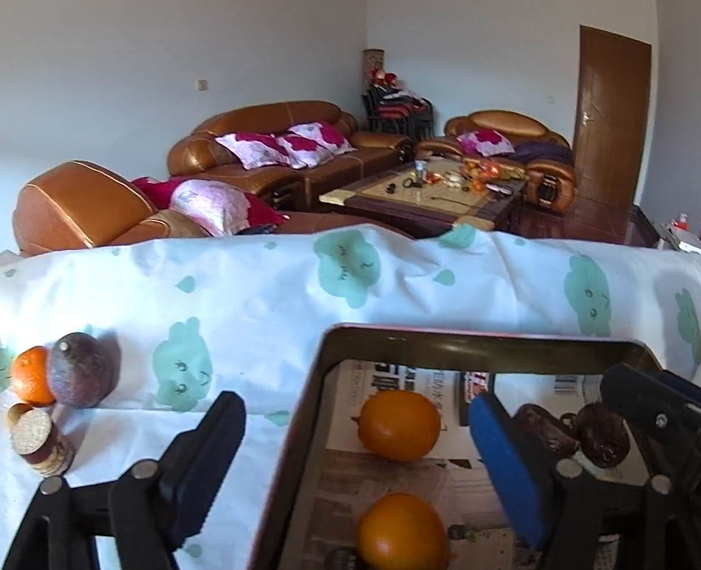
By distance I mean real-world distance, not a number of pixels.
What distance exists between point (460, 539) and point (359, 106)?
4.64 m

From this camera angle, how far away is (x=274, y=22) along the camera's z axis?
2.65 metres

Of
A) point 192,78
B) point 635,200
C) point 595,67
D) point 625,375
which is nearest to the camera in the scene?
point 625,375

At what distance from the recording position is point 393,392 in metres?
0.17

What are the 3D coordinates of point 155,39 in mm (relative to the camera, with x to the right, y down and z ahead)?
(-1382, -1760, 1805)

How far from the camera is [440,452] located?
16.7cm

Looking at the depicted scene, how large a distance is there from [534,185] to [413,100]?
175.9 cm

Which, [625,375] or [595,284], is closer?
[625,375]

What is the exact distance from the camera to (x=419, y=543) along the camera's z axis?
10.2cm

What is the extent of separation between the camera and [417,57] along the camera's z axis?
3722mm

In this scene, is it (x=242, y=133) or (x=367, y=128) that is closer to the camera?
(x=242, y=133)

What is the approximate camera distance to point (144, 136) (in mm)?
2053

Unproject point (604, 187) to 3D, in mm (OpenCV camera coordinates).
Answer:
(3004, -1206, 3347)

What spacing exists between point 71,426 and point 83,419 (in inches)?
0.44

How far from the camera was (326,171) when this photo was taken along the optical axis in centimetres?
242.4

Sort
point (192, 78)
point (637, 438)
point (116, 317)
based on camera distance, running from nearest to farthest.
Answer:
point (637, 438), point (116, 317), point (192, 78)

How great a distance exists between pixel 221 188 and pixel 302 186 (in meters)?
0.96

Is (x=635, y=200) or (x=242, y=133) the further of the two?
(x=635, y=200)

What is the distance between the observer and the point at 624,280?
0.720ft

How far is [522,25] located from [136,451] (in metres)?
4.68

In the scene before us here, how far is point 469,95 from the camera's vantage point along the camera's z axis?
12.002 ft

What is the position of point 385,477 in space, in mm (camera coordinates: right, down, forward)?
(17, 94, 156)

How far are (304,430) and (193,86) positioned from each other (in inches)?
113.80
